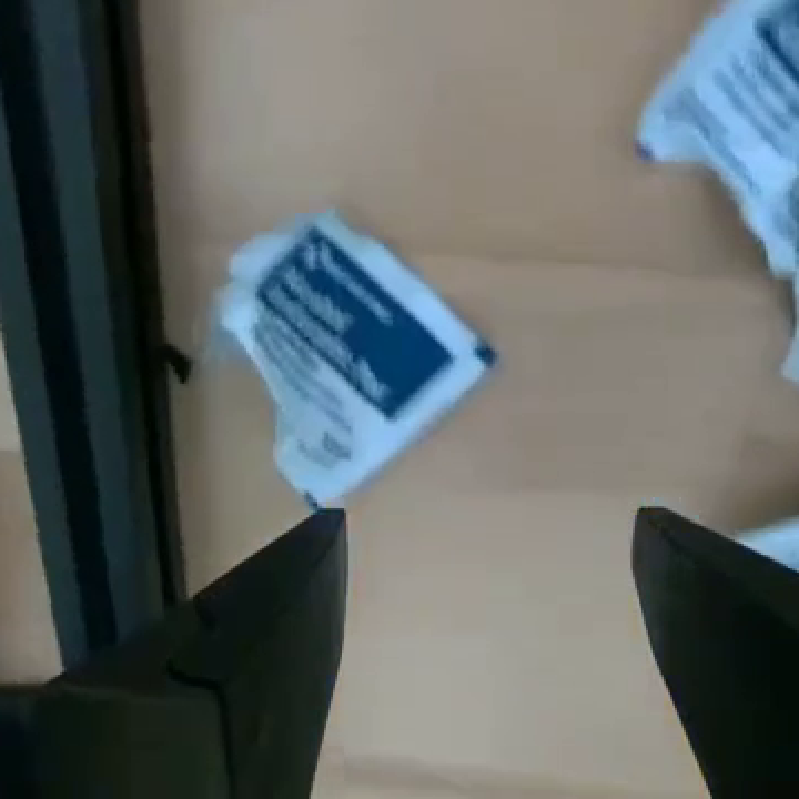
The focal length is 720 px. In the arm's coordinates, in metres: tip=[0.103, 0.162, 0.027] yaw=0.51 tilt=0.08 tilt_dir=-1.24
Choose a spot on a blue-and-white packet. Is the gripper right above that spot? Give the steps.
Blue-and-white packet: at (351, 351)
Going straight down, the gripper lands at: (475, 430)
Error right in the picture ≈ -0.022 m
Error up in the picture ≈ 0.017 m
Picture right, in the arm's axes = (cos(yaw), sin(yaw)) = (cos(0.51), sin(0.51)) = (0.873, 0.488)
Picture up, in the arm's axes = (-sin(yaw), cos(yaw)) = (-0.488, 0.873)
Move = error right * picture right + error up * picture up = -0.022 * (0.873, 0.488) + 0.017 * (-0.488, 0.873) = (-0.028, 0.004) m
New position = tip + move = (0.103, 0.162) + (-0.028, 0.004) = (0.075, 0.166) m
Length of the move = sqrt((-0.028)^2 + 0.004^2) = 0.028 m
Lined up (within 0.02 m)? 0.028 >= 0.02, so no
